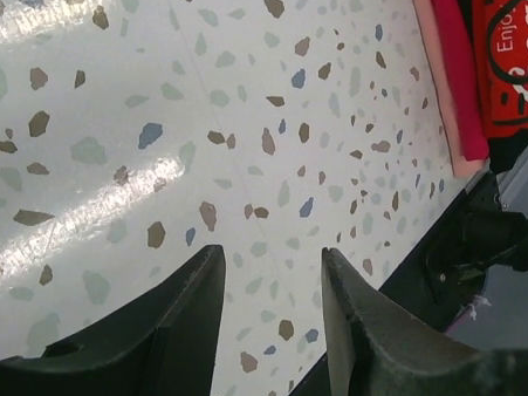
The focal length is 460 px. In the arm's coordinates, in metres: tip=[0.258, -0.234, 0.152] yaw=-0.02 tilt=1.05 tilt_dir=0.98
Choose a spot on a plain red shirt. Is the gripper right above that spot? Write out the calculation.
Plain red shirt: pixel (452, 47)
Spot straight below the gripper: (101, 217)
Offset right in the picture ≈ 0.346 m
Offset up in the picture ≈ 0.153 m
Picture right, in the arm's axes = (cos(yaw), sin(yaw)) = (cos(-0.02), sin(-0.02)) = (1.000, -0.020)
Picture up, in the arm's axes = (-sin(yaw), cos(yaw)) = (0.020, 1.000)
Move = offset right · picture right + offset up · picture up = 0.346 · (1.000, -0.020) + 0.153 · (0.020, 1.000) = (0.349, 0.146) m
New position = tip + move = (0.258, -0.234) + (0.349, 0.146) = (0.607, -0.088) m
Distance to move = √(0.349² + 0.146²) = 0.378 m
Lined up (within 0.02 m)? 0.378 ≥ 0.02, so no
